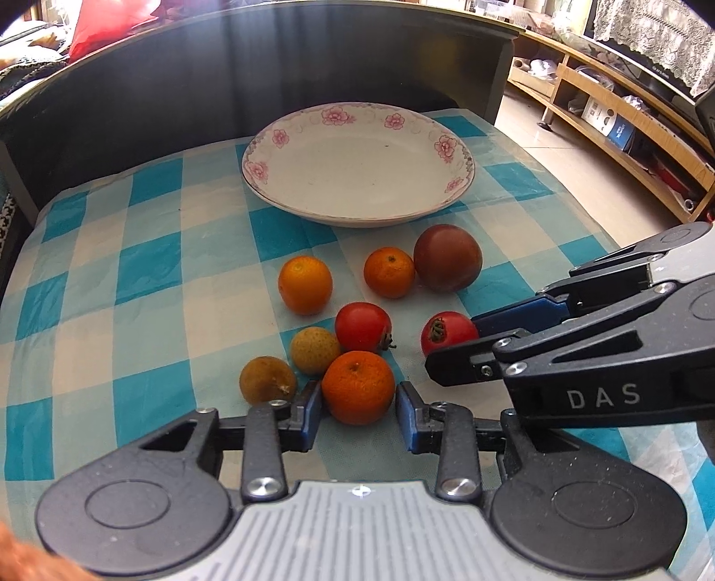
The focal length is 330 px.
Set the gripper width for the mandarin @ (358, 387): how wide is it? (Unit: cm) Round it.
3 centimeters.
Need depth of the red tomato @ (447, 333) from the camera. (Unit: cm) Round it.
15 centimeters.
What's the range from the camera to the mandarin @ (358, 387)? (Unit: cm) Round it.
14 centimeters.
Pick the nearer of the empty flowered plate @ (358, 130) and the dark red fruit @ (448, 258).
The dark red fruit.
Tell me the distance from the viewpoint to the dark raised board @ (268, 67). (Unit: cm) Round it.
25 centimeters.
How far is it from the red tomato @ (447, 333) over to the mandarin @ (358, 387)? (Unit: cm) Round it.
5 centimeters.
